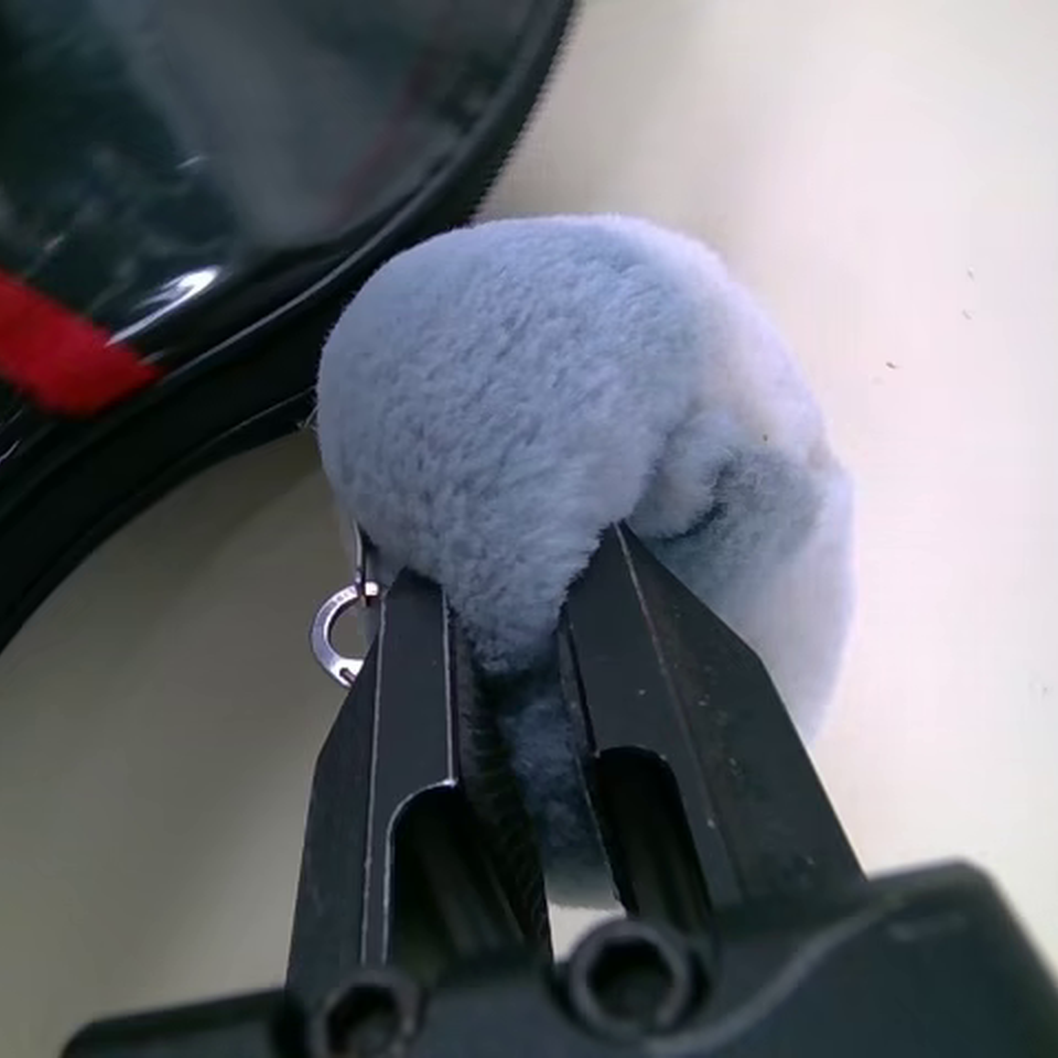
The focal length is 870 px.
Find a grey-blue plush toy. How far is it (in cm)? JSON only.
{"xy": [578, 439], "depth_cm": 7.7}
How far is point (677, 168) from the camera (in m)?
0.156
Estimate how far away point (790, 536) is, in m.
0.094
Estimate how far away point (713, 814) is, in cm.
5.8
